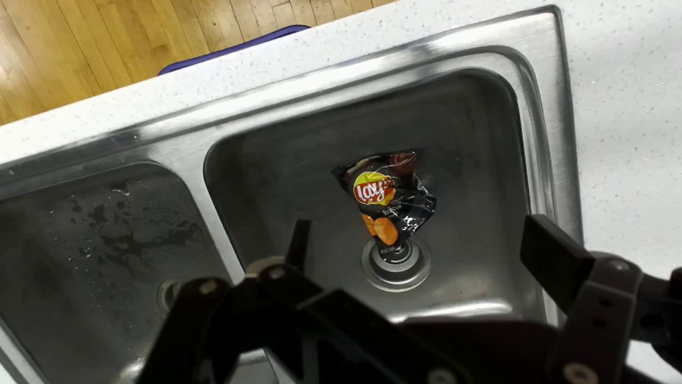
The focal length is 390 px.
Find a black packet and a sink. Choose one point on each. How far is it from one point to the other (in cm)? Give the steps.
Black packet: at (397, 199), depth ≈ 53.9 cm
Sink: at (469, 187), depth ≈ 56.7 cm
Difference in the image plane ≈ 11.0 cm
Depth difference = 56.7 − 53.9 = 2.8 cm
Straight-line distance = √(difference in the image plane² + depth difference²) = √(11.0² + 2.8²) = 11.4 cm
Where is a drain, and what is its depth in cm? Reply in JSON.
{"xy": [399, 278], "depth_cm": 65.2}
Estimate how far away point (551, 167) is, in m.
0.415
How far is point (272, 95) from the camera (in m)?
0.408
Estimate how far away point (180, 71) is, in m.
0.407
